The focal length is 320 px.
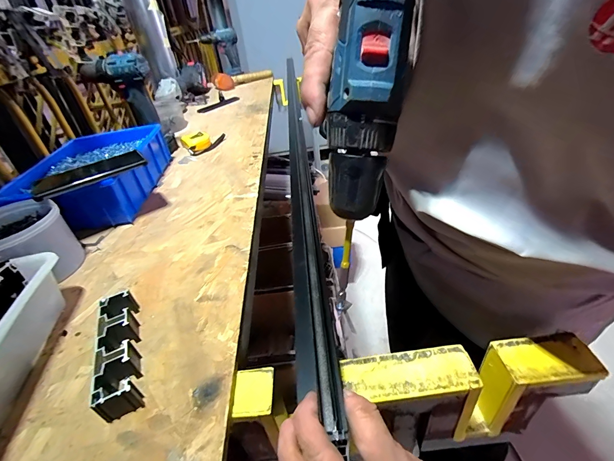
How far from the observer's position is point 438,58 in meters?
0.23

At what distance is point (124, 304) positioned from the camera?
1.170 feet

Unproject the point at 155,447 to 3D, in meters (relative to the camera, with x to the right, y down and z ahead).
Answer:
(-0.123, 0.176, 0.259)

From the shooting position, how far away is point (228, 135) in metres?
0.85

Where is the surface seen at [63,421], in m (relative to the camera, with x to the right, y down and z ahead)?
(-0.218, 0.171, 0.285)

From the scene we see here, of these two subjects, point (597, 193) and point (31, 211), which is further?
point (31, 211)

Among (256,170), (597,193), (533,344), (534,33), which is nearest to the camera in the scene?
(534,33)

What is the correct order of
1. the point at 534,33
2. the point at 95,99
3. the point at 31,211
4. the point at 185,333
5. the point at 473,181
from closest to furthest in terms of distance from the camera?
the point at 534,33 → the point at 473,181 → the point at 185,333 → the point at 31,211 → the point at 95,99

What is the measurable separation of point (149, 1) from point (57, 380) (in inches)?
49.90

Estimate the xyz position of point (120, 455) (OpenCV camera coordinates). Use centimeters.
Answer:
(-15.0, 18.2, 25.7)

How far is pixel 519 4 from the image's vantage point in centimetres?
17.7

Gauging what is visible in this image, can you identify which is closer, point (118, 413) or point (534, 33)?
point (534, 33)

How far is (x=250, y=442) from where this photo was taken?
31.3cm

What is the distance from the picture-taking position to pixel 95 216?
53.0cm

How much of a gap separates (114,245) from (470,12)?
0.53 meters

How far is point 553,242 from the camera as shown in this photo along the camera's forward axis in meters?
0.23

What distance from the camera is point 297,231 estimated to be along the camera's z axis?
414 millimetres

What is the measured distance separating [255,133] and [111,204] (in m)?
0.43

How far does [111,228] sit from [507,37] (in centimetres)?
58.4

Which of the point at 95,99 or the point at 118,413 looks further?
the point at 95,99

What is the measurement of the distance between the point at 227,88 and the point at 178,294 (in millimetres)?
1185

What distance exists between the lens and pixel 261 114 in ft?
3.25

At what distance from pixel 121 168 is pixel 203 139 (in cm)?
32.5
